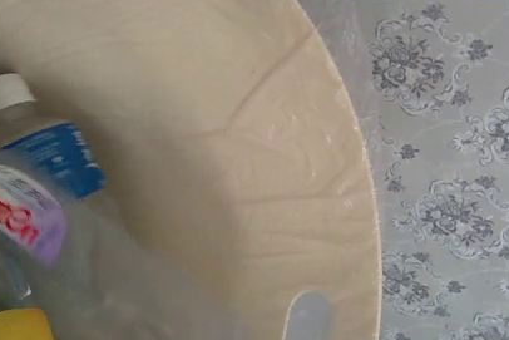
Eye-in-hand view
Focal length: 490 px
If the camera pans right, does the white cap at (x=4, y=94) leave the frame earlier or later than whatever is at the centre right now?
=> Earlier.
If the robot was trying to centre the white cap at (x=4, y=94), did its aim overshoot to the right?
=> Yes.
